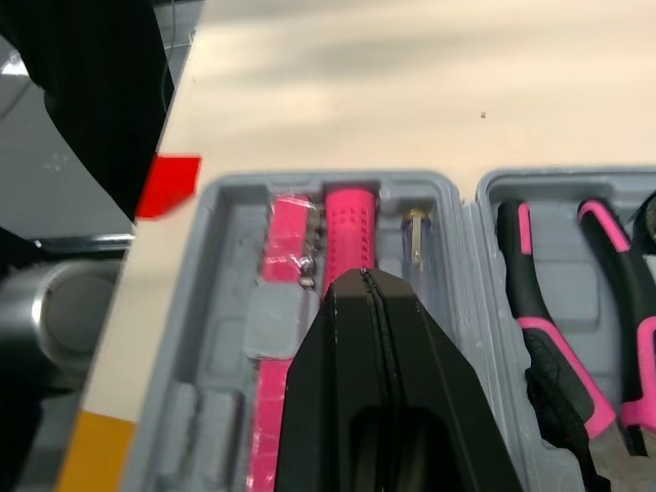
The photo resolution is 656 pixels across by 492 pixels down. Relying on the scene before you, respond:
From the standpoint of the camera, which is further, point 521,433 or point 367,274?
point 521,433

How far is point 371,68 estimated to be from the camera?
271 millimetres

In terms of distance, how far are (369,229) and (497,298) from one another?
6.1 centimetres

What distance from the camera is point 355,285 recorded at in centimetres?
8.2

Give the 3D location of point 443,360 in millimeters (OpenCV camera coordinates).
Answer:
(19, 18, 65)

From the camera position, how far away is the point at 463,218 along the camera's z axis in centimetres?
17.4

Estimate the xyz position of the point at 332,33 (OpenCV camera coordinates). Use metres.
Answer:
(0.003, -0.159, 0.297)

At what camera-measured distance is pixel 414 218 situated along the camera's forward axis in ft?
0.595

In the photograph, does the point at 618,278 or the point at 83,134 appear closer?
the point at 618,278

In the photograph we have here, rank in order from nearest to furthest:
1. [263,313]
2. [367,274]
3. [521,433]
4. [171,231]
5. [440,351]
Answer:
[440,351], [367,274], [521,433], [263,313], [171,231]

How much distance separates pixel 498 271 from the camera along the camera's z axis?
15.8 cm

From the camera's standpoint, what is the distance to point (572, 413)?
127 millimetres

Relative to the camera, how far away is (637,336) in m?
0.139

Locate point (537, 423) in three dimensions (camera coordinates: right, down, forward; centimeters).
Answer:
(7.0, 5.9, 13.4)

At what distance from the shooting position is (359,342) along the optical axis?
0.214ft

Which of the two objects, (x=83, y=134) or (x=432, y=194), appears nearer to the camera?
(x=432, y=194)

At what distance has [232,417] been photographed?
0.148 meters

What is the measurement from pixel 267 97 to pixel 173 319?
0.543 feet

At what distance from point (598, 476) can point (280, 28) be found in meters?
0.328

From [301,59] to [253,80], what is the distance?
3.7cm

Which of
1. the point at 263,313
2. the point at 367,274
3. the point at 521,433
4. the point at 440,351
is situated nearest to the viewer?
the point at 440,351

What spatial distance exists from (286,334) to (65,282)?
0.206m

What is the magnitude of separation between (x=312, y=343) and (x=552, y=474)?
0.105 meters
